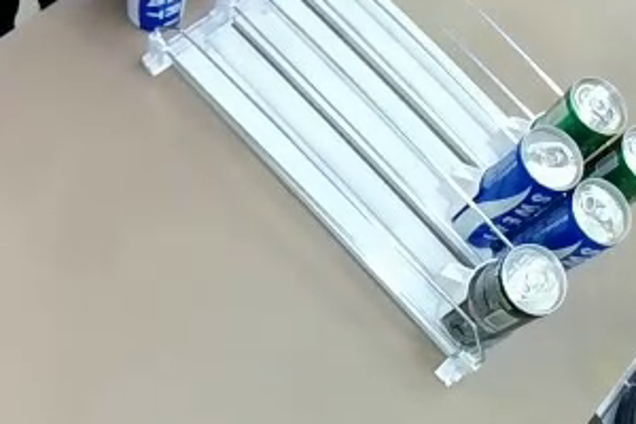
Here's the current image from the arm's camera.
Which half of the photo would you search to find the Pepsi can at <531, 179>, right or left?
right

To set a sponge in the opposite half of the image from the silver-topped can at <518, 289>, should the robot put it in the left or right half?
left

